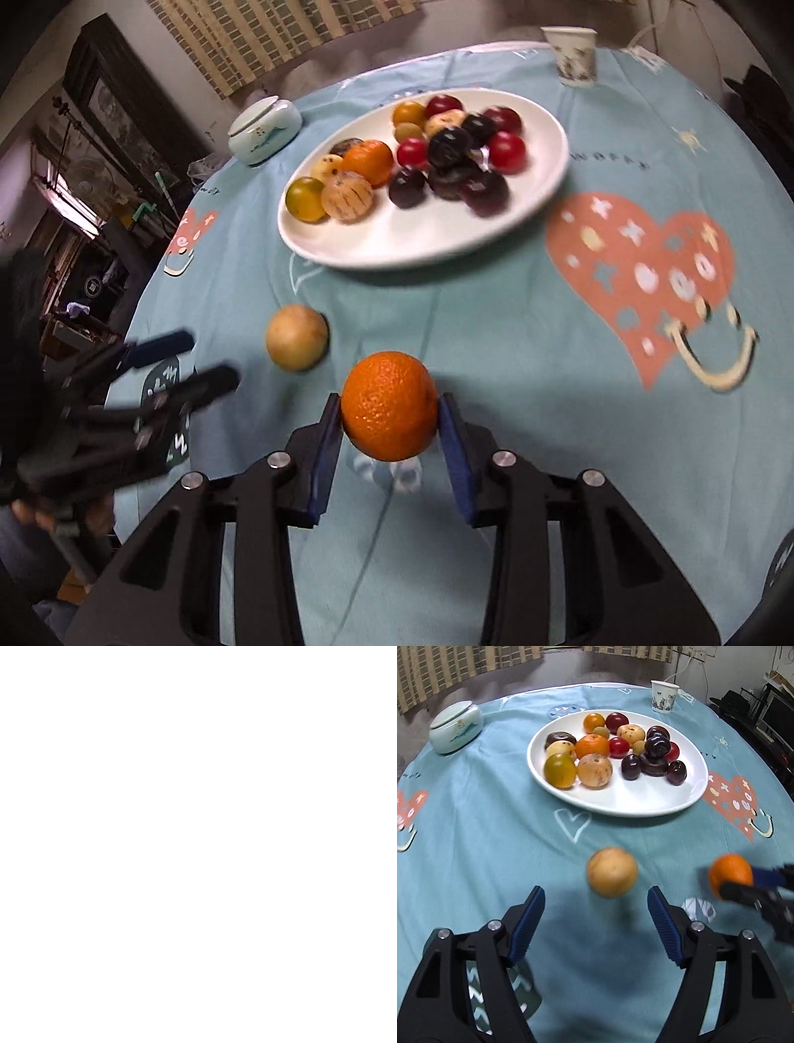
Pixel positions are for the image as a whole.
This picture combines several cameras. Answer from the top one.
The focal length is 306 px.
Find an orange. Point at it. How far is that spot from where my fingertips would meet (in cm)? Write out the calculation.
Where the fingertips would meet: pixel (395, 409), depth ~ 12.9 cm
Orange: pixel (389, 405), depth ~ 10.4 cm
Ahead = object depth - fingertip depth = 10.4 - 12.9 = -2.5 cm
Right of the fingertips ~ -0.2 cm
Down from the fingertips ~ -0.9 cm
Distance = sqrt(ahead**2 + right**2 + down**2) = sqrt((-2.5)**2 + (-0.2)**2 + (-0.9)**2) = 2.7 cm
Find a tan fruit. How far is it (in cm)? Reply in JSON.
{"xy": [296, 337], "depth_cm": 18.4}
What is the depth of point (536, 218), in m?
0.18
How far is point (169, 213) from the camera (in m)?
1.38
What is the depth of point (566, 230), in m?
0.17
